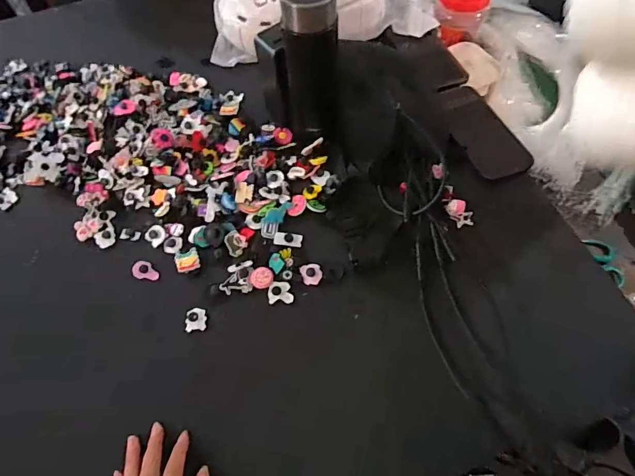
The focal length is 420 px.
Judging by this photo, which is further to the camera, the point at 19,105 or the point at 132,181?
the point at 19,105

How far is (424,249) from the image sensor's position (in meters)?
0.492

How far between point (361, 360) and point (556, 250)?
0.253 m

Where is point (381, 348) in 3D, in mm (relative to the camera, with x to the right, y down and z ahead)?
(70, 121, 457)

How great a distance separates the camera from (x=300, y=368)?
1.490 feet

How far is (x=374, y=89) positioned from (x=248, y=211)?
0.736 feet

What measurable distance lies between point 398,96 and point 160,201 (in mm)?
343

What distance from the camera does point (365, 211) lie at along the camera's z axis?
0.514 m

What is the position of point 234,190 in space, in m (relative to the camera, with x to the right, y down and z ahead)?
(-0.109, -0.062, 0.542)

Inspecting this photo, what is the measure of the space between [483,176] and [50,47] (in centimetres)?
80.9

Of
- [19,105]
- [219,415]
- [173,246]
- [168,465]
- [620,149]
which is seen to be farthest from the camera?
[19,105]

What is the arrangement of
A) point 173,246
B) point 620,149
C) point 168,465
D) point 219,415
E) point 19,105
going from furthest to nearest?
point 19,105 → point 173,246 → point 219,415 → point 168,465 → point 620,149

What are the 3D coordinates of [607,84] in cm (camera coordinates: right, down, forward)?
(23.6, -12.5, 34.4)

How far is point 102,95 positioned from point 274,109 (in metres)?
0.270

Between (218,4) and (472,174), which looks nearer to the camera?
(472,174)

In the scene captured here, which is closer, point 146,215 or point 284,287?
point 284,287

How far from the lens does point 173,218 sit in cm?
53.9

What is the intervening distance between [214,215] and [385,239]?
0.713ft

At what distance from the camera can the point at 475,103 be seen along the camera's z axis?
0.612 m

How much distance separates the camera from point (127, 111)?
2.014 feet

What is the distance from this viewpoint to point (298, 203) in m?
0.542

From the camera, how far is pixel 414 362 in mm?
453

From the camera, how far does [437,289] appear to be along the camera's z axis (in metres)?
0.481
